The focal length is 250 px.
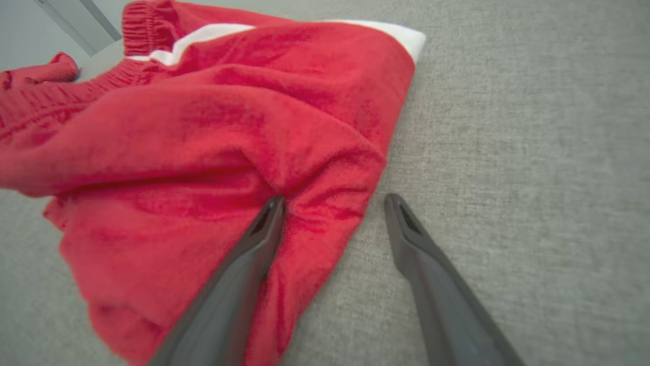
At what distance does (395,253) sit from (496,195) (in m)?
0.04

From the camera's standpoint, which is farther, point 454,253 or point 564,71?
point 564,71

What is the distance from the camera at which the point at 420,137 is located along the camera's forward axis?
0.345 ft

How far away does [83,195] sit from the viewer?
0.316 ft

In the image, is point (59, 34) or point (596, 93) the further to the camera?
point (59, 34)

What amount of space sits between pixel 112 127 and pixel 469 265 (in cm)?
12.9

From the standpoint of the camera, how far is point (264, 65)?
0.11 meters

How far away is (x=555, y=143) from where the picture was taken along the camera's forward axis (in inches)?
3.51

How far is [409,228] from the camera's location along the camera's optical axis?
81 millimetres

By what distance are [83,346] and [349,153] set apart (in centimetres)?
13.9

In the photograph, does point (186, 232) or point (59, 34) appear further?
point (59, 34)

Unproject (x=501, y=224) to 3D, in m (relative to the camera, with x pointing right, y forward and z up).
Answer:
(0.057, 0.080, -0.014)

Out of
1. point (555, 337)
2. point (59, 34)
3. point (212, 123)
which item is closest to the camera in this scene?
point (555, 337)

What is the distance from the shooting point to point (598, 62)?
10.3 centimetres

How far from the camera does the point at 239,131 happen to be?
9.1 centimetres

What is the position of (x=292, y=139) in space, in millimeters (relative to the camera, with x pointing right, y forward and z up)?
(-11, 89, 15)

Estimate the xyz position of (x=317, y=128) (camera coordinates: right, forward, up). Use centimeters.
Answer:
(-0.3, 8.9, 1.9)

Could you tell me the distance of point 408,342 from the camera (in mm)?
72

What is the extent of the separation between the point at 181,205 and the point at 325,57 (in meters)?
0.08

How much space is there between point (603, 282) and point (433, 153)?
0.06 metres

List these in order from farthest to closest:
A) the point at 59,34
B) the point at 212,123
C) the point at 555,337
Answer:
the point at 59,34
the point at 212,123
the point at 555,337

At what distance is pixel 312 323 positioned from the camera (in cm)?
8.1

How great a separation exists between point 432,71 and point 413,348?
4.70 inches
